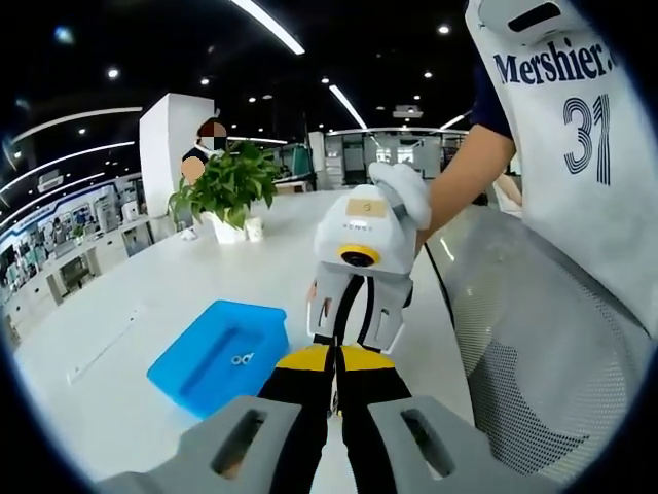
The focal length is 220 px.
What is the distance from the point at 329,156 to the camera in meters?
5.199

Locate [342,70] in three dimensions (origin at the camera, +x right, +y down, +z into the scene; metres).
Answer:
(0.164, -3.051, 2.798)

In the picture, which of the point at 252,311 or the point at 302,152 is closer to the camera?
the point at 252,311

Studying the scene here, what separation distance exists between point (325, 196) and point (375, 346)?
1.436 m

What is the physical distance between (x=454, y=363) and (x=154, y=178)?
12.626ft

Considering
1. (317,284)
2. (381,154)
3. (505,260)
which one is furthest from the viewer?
(381,154)

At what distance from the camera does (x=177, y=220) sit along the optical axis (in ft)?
1.785

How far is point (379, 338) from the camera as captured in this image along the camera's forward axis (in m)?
0.161

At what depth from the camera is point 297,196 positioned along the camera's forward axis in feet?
5.603

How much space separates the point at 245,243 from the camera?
0.691m

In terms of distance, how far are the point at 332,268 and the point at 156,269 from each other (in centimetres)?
68.2

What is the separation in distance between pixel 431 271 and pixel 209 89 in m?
4.200

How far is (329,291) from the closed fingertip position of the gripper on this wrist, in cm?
7.3

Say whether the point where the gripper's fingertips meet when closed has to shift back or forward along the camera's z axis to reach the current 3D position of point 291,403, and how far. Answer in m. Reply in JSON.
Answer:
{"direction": "back", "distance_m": 0.059}

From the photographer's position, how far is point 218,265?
54.2cm

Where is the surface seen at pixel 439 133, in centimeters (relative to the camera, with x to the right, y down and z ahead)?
(278.6, -302.3, 462.4)

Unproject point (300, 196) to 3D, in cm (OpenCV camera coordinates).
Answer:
(-26.1, -42.1, 169.4)

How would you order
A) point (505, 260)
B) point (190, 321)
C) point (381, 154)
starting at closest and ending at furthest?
point (505, 260)
point (190, 321)
point (381, 154)

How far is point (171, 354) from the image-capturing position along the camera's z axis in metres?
0.185

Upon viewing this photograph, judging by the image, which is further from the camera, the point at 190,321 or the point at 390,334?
the point at 190,321

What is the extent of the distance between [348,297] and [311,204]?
1135 millimetres

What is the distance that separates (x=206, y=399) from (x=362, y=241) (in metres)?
0.249

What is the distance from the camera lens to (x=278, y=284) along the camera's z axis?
1.400 feet

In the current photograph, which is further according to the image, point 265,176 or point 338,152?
point 338,152

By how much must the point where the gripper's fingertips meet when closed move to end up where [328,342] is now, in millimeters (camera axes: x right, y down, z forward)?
(-8, 20, 55)

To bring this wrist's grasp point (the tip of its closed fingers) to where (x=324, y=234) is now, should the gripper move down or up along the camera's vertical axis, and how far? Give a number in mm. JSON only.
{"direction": "up", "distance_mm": 68}

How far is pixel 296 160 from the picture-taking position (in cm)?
176.3
